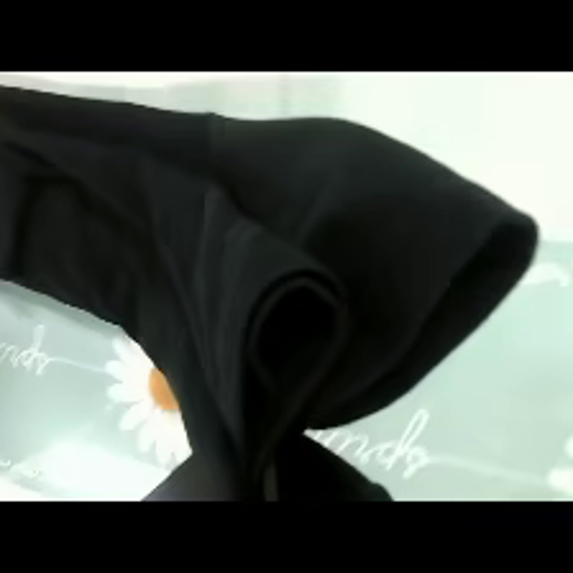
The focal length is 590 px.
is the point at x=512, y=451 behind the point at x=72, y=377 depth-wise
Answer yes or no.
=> no
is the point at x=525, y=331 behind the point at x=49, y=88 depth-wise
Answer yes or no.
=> no
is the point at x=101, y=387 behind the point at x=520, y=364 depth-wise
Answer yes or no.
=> yes
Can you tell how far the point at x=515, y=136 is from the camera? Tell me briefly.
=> 0.303 metres from the camera.
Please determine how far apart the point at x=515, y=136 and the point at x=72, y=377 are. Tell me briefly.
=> About 0.376 metres, straight-line.
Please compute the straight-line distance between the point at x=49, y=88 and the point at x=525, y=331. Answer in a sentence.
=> I'd say 0.375 metres.
